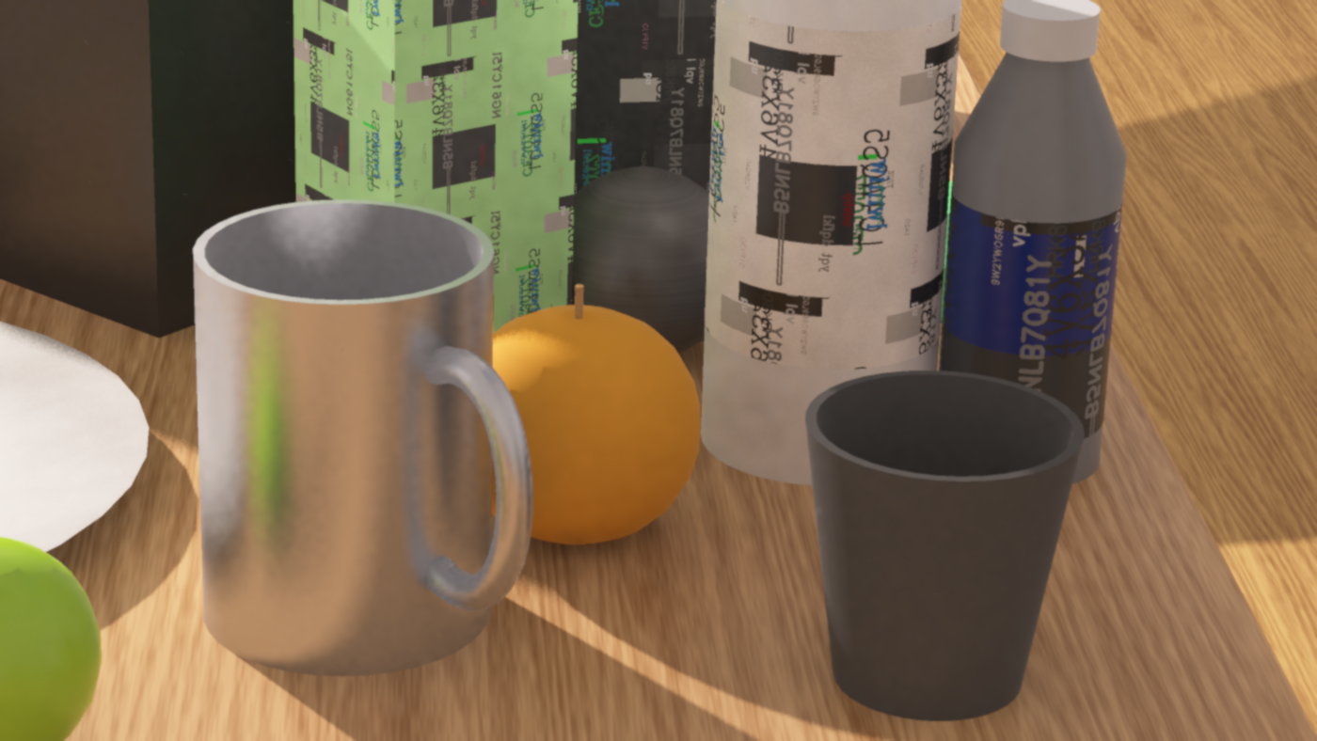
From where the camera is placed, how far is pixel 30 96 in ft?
3.755

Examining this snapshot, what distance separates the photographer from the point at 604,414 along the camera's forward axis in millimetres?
954

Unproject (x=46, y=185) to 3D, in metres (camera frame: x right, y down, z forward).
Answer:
(-0.216, -0.065, 1.153)

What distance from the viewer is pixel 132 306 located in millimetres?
1142

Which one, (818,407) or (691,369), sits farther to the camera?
(691,369)

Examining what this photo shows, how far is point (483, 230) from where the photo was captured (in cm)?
106.7

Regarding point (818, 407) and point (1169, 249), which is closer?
point (818, 407)

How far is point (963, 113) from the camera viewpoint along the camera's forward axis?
1.400 meters

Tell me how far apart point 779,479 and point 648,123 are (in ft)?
0.609

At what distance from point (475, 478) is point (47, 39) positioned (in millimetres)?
305

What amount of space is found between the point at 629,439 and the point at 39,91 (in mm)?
301

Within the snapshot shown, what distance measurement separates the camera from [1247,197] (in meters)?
3.589

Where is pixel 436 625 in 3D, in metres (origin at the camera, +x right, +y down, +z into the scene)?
(-0.062, 0.072, 0.916)

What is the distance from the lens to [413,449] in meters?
0.891

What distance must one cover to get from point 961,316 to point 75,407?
28.5 centimetres

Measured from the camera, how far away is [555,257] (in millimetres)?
1089

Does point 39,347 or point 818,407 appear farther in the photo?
point 39,347
